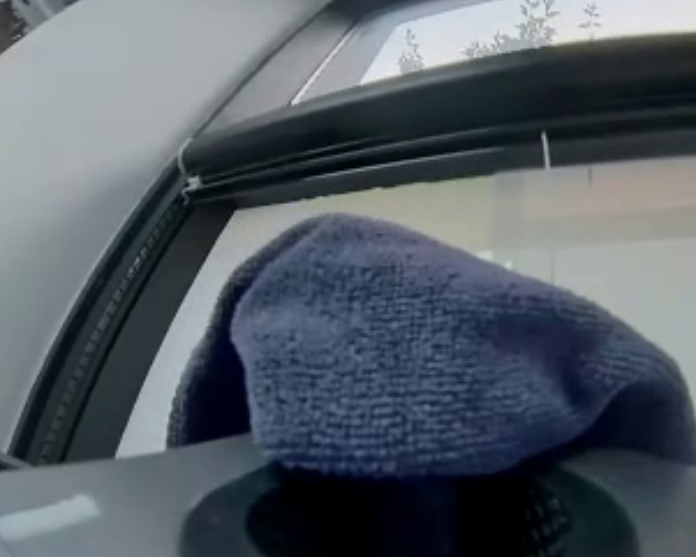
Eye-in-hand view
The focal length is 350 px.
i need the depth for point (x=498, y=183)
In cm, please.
Point (x=498, y=183) sits about 30.1 centimeters away.

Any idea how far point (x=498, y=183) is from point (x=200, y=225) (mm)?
Around 371 millimeters, point to point.

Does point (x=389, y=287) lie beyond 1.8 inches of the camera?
Yes

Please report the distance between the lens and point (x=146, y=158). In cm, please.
Around 47.4 centimeters.

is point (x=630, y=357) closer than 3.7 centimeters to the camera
No

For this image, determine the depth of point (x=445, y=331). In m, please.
The depth is 0.061 meters.

